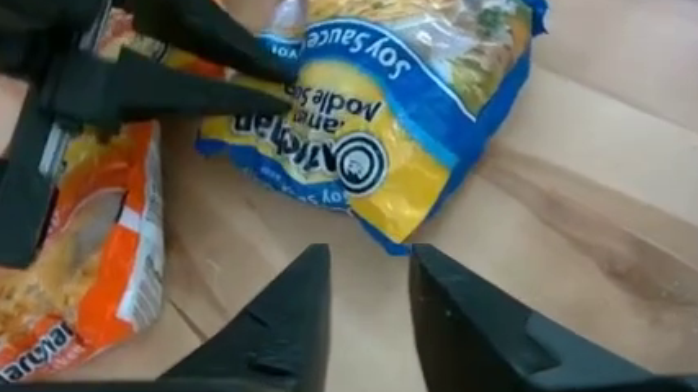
[request] Were the wrist camera rolled upside down about its lens axis, would the crinkly blue-and-yellow soy sauce packet near <404, 43> show up to the right or left of the red-yellow Maruchan packet near <23, 322>?
[reply] left
[request] If the red-yellow Maruchan packet near <23, 322> were packed so it is in the same image column as the crinkly blue-and-yellow soy sauce packet near <404, 43>, would that mean pushing it left?
[reply] no
